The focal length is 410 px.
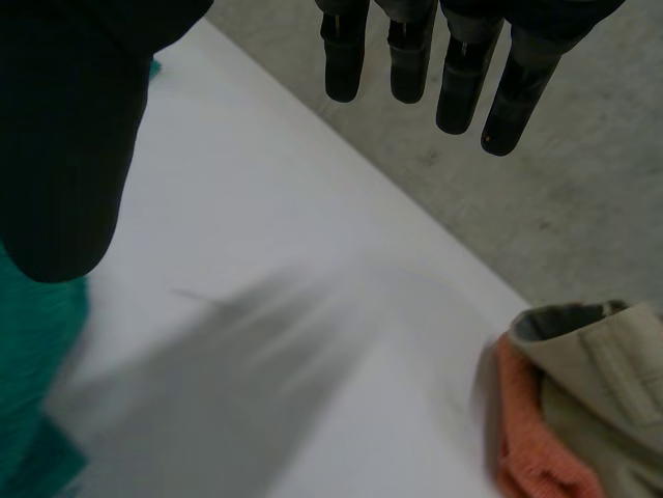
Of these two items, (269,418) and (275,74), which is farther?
(275,74)

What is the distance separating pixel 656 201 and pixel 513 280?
0.217 m

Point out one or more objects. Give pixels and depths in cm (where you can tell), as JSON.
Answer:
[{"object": "green towel", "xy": [31, 354]}, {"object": "beige garment", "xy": [596, 363], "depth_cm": 23.9}]

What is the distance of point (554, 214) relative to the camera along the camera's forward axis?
0.609 meters

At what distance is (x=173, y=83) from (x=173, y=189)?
8.21 inches

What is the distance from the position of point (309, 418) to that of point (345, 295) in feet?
0.432

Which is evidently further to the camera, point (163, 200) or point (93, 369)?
point (163, 200)

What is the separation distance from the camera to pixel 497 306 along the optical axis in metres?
0.555

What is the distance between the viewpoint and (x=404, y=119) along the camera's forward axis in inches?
26.65

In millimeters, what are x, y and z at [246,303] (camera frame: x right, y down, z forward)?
(-55, 39, 274)

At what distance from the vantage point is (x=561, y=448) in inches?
9.98

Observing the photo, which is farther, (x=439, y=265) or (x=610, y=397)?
(x=439, y=265)

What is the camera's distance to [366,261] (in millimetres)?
417

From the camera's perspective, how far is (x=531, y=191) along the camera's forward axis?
0.616m

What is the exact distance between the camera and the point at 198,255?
0.280 meters

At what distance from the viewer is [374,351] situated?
31.6 centimetres

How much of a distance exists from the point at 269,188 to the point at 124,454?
285mm

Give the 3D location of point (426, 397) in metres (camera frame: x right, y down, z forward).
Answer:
(0.075, 0.116, 0.311)
